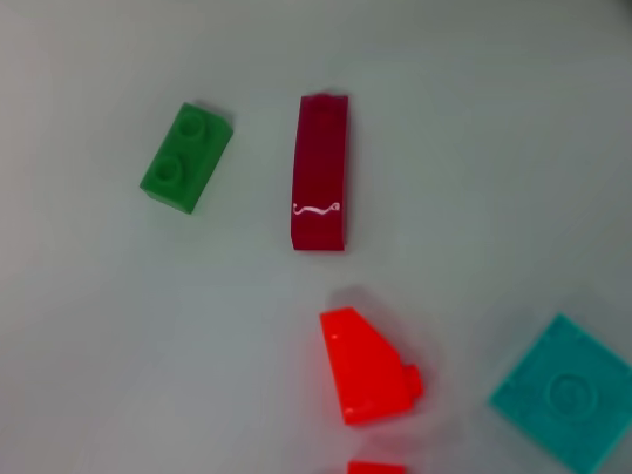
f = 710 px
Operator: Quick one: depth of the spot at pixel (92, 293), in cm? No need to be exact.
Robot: 22 centimeters, roughly.
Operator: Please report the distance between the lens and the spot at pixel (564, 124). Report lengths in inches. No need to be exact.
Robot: It's roughly 9 inches from the lens.
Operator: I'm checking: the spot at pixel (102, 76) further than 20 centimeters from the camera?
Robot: Yes
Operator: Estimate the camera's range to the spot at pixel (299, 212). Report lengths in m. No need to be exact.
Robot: Maybe 0.21 meters.
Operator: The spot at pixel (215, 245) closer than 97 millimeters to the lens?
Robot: No
